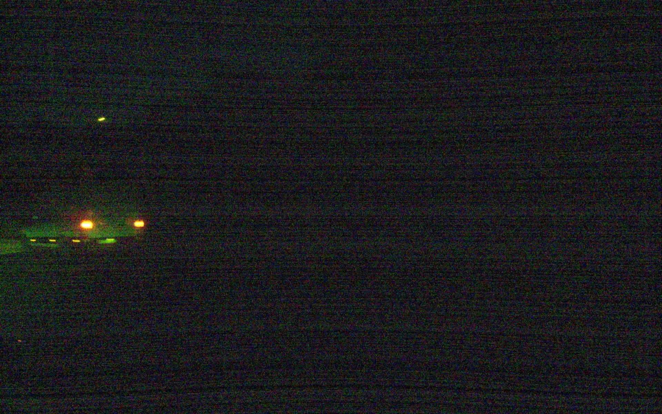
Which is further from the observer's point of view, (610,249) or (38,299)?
(610,249)

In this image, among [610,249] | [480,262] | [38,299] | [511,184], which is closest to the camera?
[38,299]

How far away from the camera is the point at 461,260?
1103 centimetres

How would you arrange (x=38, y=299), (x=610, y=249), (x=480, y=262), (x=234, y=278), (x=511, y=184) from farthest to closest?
(x=511, y=184) → (x=610, y=249) → (x=480, y=262) → (x=234, y=278) → (x=38, y=299)

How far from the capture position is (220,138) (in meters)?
32.5

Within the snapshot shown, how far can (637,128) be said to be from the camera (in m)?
13.1

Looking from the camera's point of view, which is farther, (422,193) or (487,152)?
(422,193)

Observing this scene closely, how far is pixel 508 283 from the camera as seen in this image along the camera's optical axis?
25.9ft

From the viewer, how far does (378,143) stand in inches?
814

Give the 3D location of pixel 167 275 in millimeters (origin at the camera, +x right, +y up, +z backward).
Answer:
(-4293, -1561, -8836)

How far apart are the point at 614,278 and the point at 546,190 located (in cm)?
571

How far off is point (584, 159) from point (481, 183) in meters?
3.94

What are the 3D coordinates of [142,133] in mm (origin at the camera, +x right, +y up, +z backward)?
(-25837, 10477, -46188)

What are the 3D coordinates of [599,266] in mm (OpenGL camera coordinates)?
(7438, -1418, -9393)

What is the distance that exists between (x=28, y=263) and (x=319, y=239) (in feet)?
34.6

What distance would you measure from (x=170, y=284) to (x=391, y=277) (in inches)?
207

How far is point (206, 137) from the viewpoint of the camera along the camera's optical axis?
109 feet

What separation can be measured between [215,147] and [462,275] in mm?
27030

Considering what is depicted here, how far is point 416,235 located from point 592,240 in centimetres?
658

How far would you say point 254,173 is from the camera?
24.0 m

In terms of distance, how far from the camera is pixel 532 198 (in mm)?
14230

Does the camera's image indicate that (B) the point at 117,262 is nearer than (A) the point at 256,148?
Yes

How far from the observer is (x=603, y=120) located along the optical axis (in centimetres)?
1344
